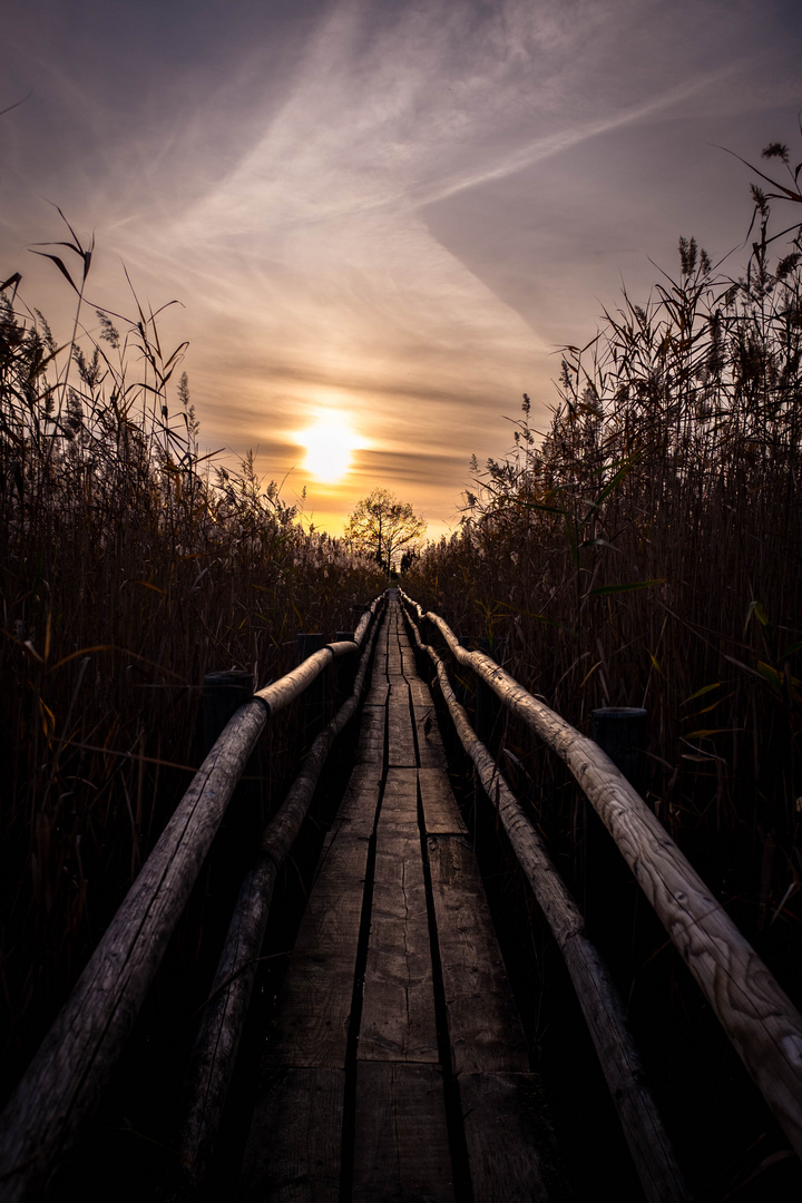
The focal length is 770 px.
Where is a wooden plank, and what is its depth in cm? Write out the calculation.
Location: (472, 965)
Edge pixels: (447, 835), (497, 1071)
Apparent size = √((497 − 447)² + (1071 − 835)²) = 241 px
Actual size ≈ 84.5 cm
Depth = focal length × actual size / apparent size = 770 × 84.5 / 241 = 270.0 cm
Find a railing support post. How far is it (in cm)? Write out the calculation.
Location: (596, 837)
Edge pixels: (594, 926), (623, 706)
Apparent size = √((623 − 594)² + (926 − 706)²) = 222 px
Actual size ≈ 62.1 cm
Depth = focal length × actual size / apparent size = 770 × 62.1 / 222 = 215.4 cm
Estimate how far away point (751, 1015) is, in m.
1.354
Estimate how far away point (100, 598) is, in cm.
265.1
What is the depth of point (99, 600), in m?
2.640
